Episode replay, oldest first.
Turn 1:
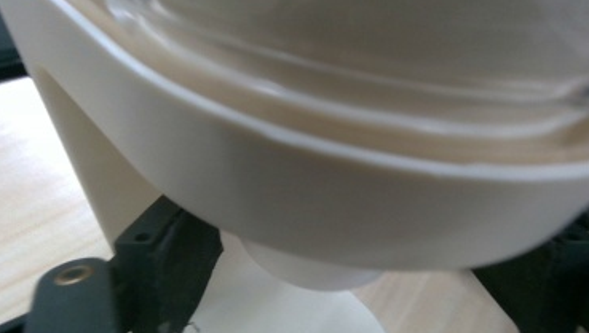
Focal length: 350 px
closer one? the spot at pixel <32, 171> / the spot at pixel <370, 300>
the spot at pixel <370, 300>

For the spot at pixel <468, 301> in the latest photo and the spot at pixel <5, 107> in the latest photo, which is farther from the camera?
the spot at pixel <5, 107> in the latest photo

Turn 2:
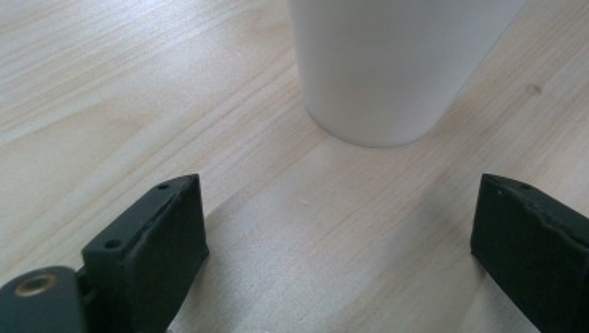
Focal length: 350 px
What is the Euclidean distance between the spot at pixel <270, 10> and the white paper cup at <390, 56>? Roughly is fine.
10 cm

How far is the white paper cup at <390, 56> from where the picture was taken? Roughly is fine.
8 cm

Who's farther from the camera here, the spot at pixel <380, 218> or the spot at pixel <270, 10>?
the spot at pixel <270, 10>

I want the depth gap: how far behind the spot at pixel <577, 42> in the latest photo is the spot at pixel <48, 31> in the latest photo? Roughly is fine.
2 cm

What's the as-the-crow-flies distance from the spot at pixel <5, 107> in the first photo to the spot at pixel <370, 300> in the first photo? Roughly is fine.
42 cm

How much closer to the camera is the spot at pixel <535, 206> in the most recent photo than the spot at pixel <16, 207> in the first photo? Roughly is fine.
20 cm

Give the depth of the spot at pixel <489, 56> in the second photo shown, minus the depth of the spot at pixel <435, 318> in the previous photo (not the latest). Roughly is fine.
-7 cm

